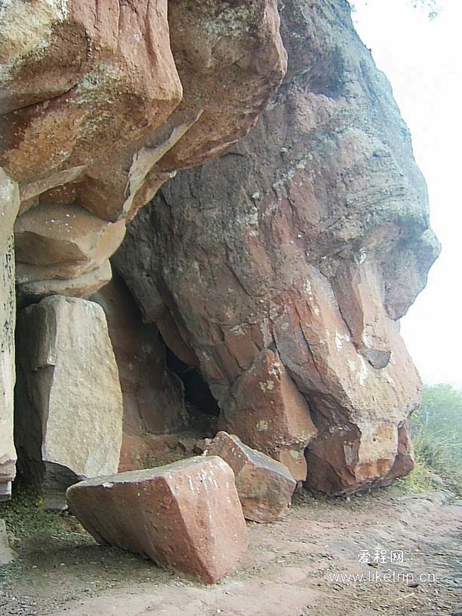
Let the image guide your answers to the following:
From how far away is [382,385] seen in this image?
512cm

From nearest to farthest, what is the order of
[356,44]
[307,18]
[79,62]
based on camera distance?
[79,62], [307,18], [356,44]

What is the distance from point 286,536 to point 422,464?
264 cm

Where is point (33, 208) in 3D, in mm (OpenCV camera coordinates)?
(-1098, -554, 3434)

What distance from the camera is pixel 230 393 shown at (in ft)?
17.4

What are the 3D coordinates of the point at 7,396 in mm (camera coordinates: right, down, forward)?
(-961, 383, 2650)

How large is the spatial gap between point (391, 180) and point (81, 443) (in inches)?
129

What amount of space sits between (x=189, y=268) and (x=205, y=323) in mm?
479

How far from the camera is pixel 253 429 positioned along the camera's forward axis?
5062 millimetres

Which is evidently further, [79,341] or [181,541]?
[79,341]

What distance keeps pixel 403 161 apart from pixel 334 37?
1.37 m

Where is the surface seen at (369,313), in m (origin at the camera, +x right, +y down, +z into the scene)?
(1.18, 0.04, 5.24)

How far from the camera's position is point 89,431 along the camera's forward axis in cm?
359

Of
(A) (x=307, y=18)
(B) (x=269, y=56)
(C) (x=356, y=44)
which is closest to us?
(B) (x=269, y=56)

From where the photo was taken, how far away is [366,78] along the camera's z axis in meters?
5.65

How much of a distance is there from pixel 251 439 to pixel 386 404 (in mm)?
1145

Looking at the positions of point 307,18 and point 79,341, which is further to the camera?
point 307,18

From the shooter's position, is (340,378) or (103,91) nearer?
(103,91)

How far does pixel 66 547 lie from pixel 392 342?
3.38 meters

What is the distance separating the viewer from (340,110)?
17.1 feet

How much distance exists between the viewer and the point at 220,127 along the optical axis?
3.53m

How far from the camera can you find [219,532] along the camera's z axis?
9.60 ft

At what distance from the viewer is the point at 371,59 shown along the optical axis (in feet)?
19.3
